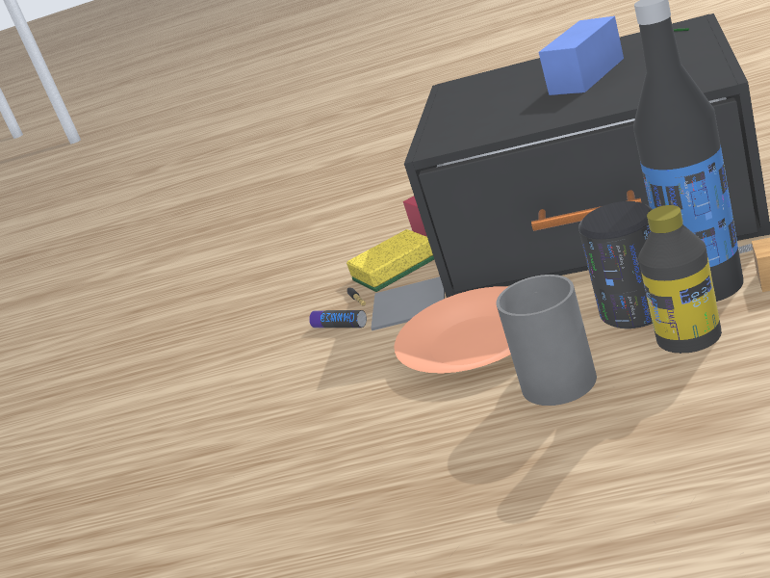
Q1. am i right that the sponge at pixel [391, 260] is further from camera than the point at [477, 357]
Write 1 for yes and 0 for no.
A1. 1

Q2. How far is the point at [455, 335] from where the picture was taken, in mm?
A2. 1110mm.

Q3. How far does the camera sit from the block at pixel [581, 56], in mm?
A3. 1144mm.

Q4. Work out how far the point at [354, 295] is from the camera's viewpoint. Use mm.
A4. 1268mm.

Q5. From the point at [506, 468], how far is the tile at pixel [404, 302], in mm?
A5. 368mm.

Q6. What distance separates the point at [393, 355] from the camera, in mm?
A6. 1121mm.

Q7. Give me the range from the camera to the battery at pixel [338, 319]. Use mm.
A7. 1205mm.

